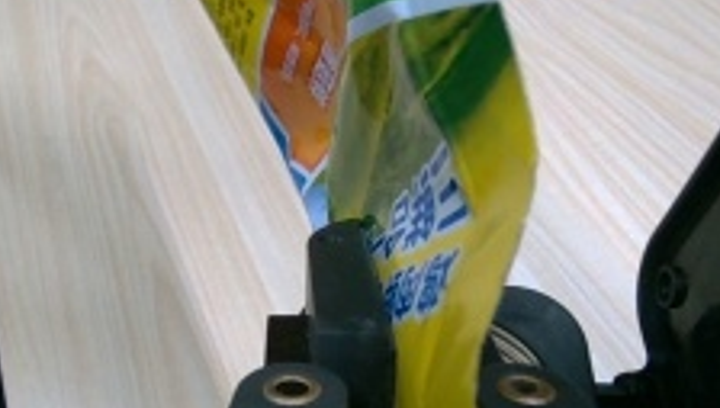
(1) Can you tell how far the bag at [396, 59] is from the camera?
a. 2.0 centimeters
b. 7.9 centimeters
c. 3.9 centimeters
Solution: b.
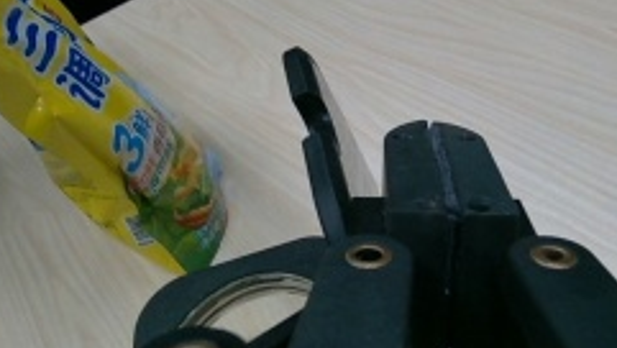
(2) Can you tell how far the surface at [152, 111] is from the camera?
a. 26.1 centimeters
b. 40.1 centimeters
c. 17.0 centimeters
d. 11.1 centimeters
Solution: a.
